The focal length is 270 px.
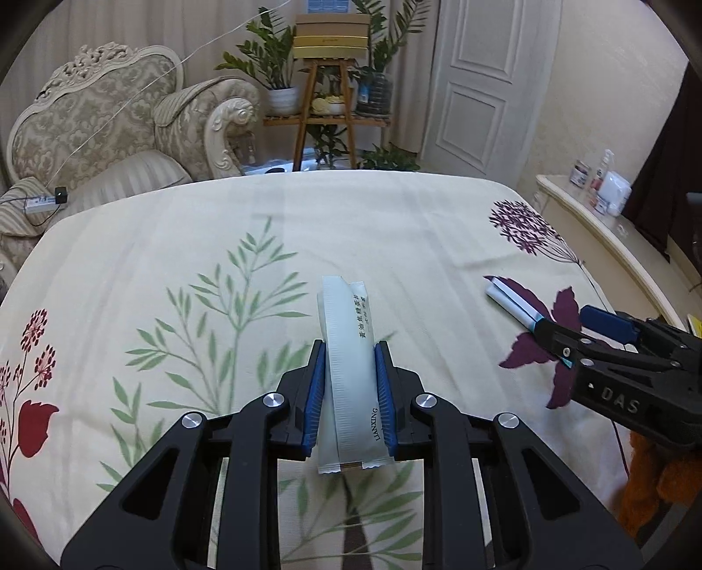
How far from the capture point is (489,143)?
138.8 cm

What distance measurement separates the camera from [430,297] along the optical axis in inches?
7.25

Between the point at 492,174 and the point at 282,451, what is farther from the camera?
the point at 492,174

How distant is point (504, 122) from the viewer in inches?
48.07

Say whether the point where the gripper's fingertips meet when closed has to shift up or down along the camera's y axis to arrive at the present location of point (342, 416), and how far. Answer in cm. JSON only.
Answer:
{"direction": "down", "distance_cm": 2.1}

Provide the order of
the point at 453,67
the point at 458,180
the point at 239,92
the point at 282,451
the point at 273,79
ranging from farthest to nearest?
1. the point at 453,67
2. the point at 273,79
3. the point at 239,92
4. the point at 458,180
5. the point at 282,451

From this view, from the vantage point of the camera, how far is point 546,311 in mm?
180

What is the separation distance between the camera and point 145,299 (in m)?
0.16

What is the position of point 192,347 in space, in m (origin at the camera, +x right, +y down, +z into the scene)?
(-0.098, 0.039, 0.142)

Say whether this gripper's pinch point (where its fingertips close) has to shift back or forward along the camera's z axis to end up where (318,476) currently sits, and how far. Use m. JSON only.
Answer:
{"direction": "back", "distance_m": 0.028}

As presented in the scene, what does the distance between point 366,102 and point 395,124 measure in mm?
917

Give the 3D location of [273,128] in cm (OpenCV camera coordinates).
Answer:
(-48.1, -95.1, 142.6)

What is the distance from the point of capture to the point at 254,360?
14.2cm

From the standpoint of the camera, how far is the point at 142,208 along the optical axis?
0.25 m

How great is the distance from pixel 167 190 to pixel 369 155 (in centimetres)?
115.7

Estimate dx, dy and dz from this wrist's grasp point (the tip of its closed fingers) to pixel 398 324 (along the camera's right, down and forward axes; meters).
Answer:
(0.029, -0.009, 0.037)

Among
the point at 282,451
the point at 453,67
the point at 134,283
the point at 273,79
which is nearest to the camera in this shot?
the point at 282,451

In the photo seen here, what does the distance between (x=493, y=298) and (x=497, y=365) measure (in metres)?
0.06

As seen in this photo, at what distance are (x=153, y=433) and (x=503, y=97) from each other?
1871 millimetres

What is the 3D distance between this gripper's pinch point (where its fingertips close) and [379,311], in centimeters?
4.9

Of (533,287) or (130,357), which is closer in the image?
(130,357)

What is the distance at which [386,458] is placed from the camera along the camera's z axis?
9.7 centimetres

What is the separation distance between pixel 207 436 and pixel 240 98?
1.02 metres

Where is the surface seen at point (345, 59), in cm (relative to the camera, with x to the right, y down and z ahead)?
(-2.4, -89.5, 81.2)

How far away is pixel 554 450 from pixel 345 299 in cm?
15.9

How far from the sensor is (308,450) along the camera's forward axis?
0.06 metres
